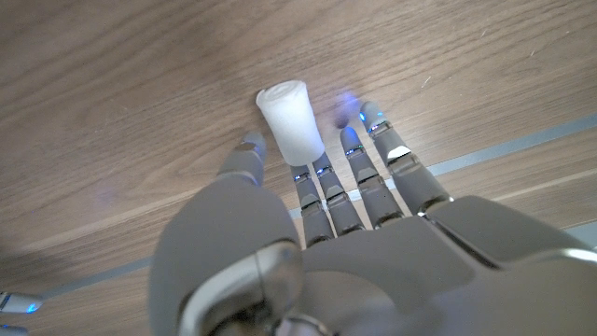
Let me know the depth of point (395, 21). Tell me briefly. The depth is 0.135 meters.
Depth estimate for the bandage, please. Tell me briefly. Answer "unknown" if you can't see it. Maybe 0.137 meters.
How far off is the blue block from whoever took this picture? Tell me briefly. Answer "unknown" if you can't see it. unknown
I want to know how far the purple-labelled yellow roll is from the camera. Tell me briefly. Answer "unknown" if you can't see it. unknown
